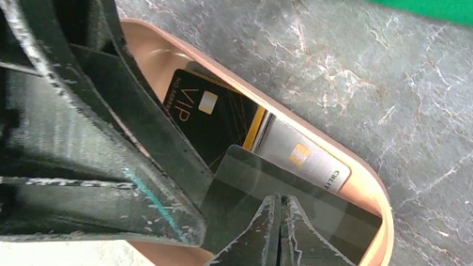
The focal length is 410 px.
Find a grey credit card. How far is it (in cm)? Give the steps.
Position in the image: (285, 148)
Endpoints: (261, 133), (344, 180)
Span in pixels = √((344 - 261)² + (180 - 133)²) = 95 px
Physical span ≈ 5.1 cm
Depth = focal length × physical span / span in pixels = 410 × 5.1 / 95 = 22.0 cm
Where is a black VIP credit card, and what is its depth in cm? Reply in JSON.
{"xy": [216, 115], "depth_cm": 21.8}
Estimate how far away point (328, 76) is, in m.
0.217
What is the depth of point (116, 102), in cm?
16.1
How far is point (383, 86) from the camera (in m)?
0.210
